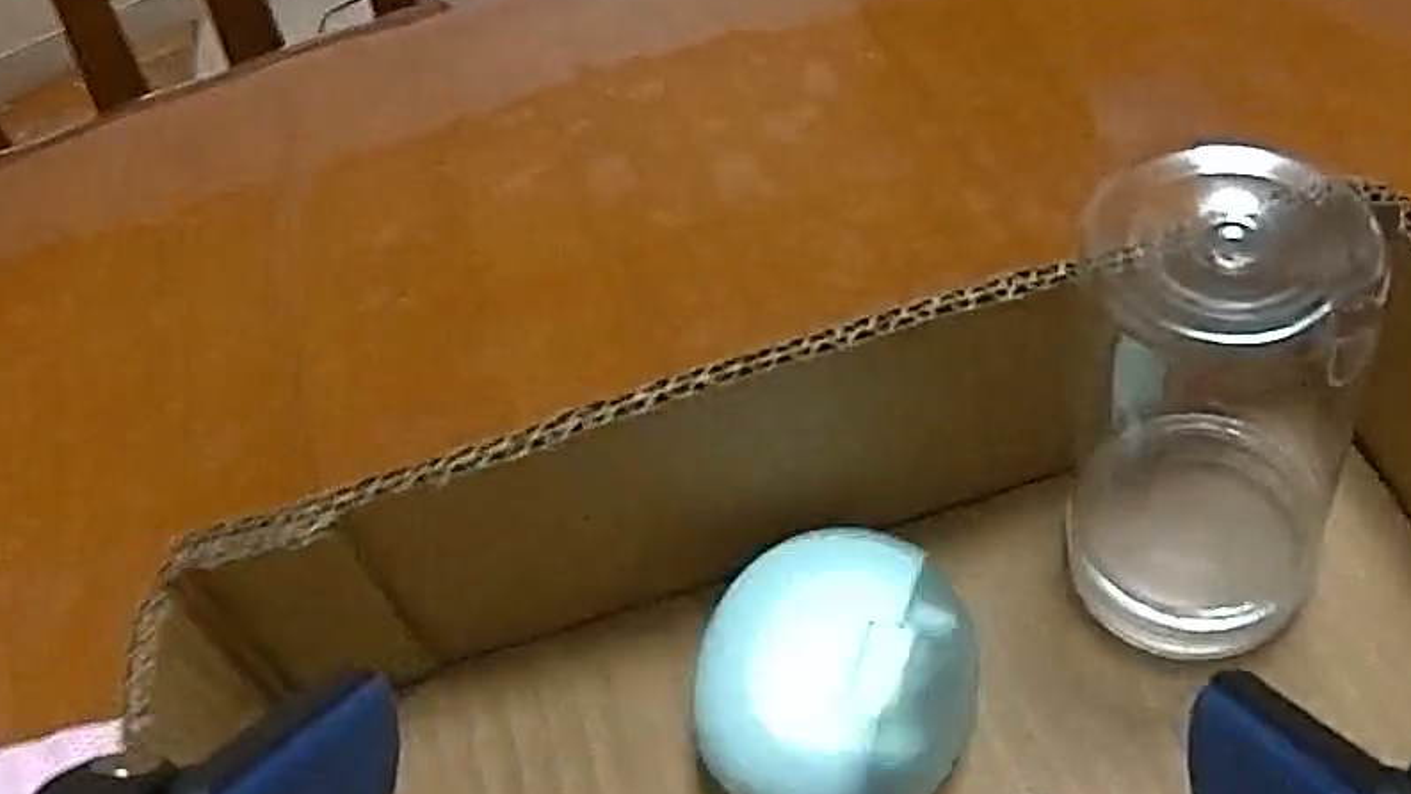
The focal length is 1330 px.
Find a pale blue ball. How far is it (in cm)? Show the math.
Position in the image: (838, 704)
Edge pixels: (693, 681), (979, 681)
Span in pixels = 979 - 693 = 286 px
Actual span: about 5.1 cm
Depth = focal length * actual span / span in pixels = 1330 * 5.1 / 286 = 23.7 cm
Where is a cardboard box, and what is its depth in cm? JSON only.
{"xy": [634, 406], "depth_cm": 23.0}
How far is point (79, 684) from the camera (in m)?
0.283
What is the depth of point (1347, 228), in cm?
19.8
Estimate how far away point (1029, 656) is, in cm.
25.5
